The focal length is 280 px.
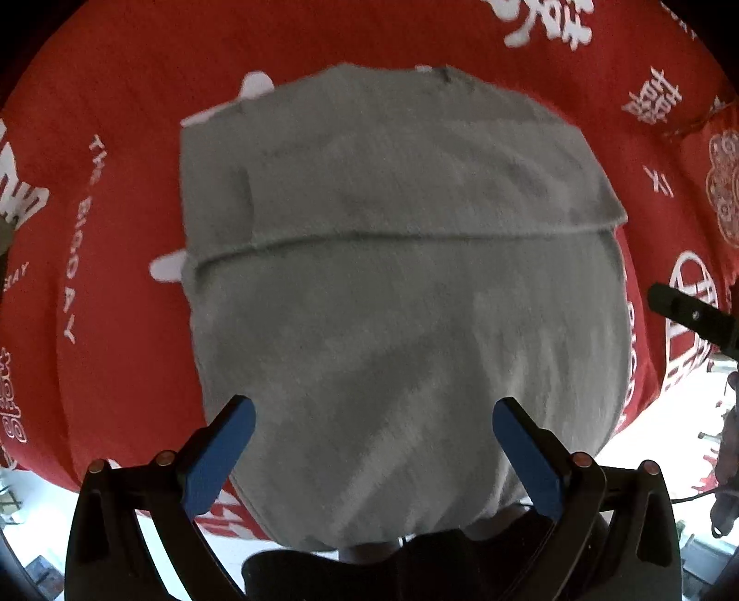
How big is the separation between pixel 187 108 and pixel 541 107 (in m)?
0.42

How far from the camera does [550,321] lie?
0.20 m

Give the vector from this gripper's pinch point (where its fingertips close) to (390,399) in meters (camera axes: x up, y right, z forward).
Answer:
(-0.020, 0.012, 0.050)

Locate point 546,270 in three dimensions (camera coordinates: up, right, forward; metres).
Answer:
(0.037, 0.145, 0.203)

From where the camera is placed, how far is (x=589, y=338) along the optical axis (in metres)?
0.20

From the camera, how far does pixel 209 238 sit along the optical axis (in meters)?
0.18

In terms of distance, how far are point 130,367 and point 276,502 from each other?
170 mm

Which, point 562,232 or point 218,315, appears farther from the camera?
point 562,232

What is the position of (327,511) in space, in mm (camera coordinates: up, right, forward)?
(-149, -34, 177)

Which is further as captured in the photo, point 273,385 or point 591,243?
point 591,243

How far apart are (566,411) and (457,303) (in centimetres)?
14.4

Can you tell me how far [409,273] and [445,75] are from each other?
0.839ft

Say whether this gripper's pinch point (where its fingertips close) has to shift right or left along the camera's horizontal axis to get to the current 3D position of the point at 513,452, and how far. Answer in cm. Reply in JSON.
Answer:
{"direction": "right", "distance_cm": 5.2}

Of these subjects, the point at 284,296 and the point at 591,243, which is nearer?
the point at 284,296

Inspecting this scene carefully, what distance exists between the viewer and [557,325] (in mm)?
199

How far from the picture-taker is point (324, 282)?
18.4 centimetres

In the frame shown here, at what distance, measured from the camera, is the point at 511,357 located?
0.625 ft

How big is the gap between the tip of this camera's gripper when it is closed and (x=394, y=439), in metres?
0.07

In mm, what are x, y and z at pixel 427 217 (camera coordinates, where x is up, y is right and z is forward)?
(72, 41, 198)

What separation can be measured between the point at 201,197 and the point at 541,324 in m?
0.29

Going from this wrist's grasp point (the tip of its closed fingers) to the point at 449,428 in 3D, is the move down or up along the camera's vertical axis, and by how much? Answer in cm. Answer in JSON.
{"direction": "down", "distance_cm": 4.5}

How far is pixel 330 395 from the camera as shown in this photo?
17.8cm

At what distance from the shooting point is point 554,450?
2.60 inches

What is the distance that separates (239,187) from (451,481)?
0.922 feet

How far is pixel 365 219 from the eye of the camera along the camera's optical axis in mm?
193
